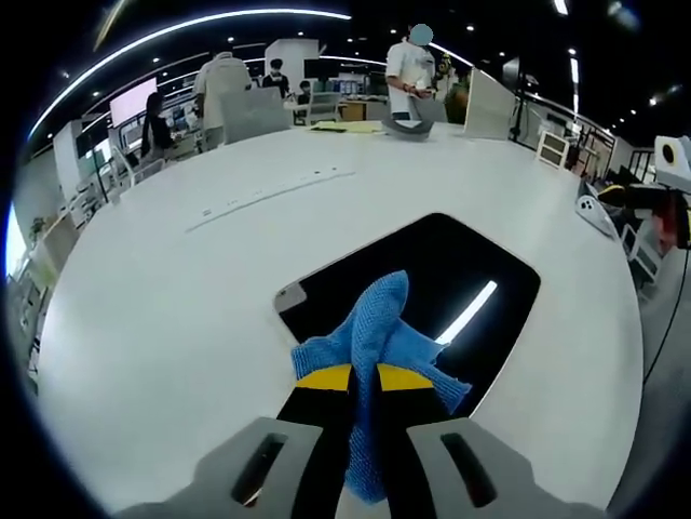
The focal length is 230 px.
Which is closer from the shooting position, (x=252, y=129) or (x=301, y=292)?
(x=301, y=292)

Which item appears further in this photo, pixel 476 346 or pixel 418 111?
pixel 418 111

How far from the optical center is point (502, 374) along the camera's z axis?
4.97 inches

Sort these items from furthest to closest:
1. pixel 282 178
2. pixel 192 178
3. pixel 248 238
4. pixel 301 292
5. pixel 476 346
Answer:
pixel 192 178 → pixel 282 178 → pixel 248 238 → pixel 301 292 → pixel 476 346

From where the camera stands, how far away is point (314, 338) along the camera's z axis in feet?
0.40

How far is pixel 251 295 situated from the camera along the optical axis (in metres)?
0.18

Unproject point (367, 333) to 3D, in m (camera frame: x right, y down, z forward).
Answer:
(0.006, 0.037, 0.120)

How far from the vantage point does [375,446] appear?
8.1cm

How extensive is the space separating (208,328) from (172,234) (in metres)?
0.20

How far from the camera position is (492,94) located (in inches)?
30.78

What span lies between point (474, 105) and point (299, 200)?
99.6cm

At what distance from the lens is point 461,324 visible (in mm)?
155

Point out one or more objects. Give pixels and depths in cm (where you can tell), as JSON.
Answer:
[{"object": "mirror", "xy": [432, 287]}, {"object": "blue cleaning cloth", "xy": [378, 335], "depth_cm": 12.4}, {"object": "white table", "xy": [194, 324], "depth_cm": 15.0}]

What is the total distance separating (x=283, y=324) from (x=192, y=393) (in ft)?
0.29

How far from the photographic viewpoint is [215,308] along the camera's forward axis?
16.4 cm

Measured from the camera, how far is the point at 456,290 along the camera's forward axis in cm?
17.9

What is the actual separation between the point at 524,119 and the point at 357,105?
357.4 cm

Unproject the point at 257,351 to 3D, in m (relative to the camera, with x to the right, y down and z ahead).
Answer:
(-0.070, 0.061, 0.140)
